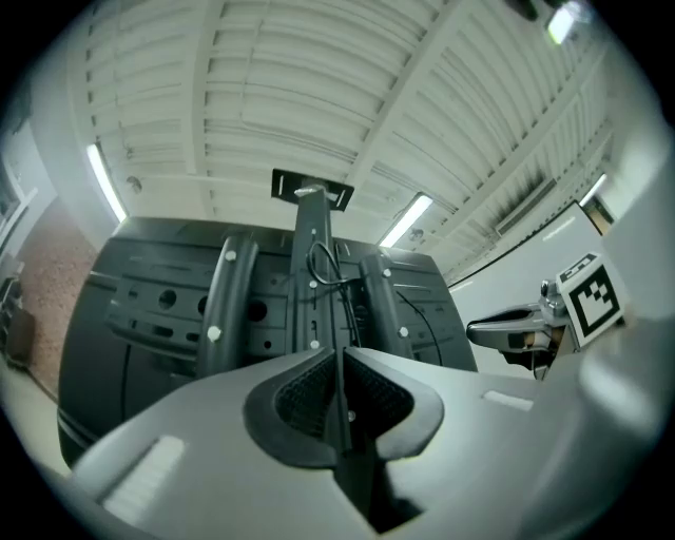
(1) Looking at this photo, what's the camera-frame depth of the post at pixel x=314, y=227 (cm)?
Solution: 31.4 centimeters
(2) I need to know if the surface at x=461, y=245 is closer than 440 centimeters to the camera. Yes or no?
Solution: yes
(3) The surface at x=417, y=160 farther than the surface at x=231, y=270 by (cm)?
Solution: 118.9 centimeters
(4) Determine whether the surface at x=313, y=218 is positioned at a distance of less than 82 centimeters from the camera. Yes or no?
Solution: yes
